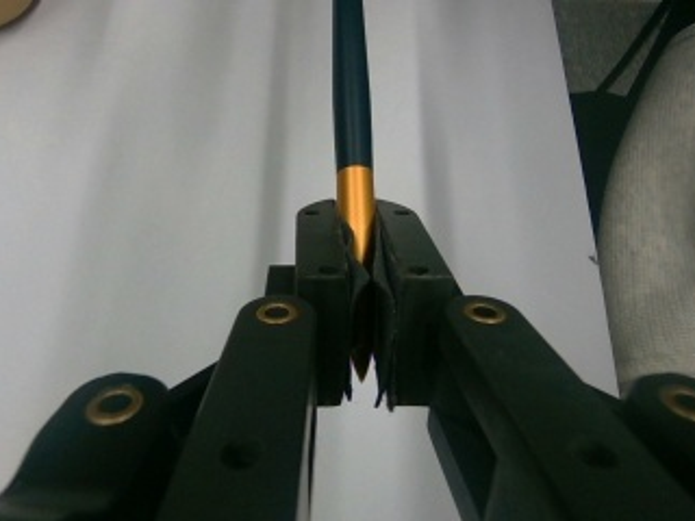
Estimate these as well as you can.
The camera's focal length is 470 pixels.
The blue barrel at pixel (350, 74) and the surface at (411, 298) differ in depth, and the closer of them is the surface at (411, 298).
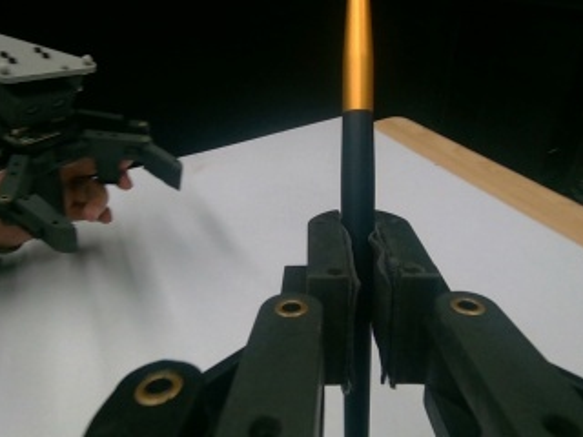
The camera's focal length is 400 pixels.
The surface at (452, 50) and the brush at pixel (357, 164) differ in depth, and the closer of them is the brush at pixel (357, 164).
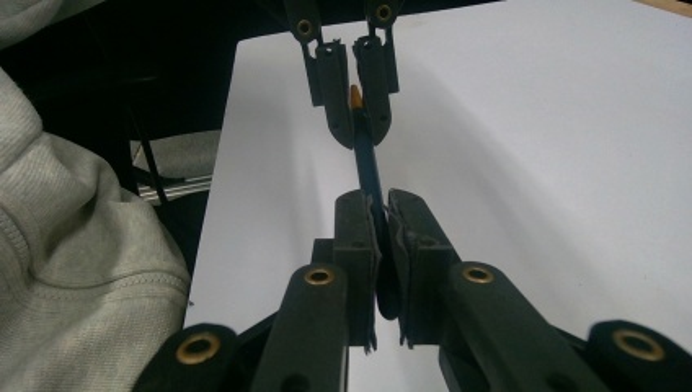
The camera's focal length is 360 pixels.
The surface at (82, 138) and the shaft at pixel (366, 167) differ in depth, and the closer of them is the shaft at pixel (366, 167).
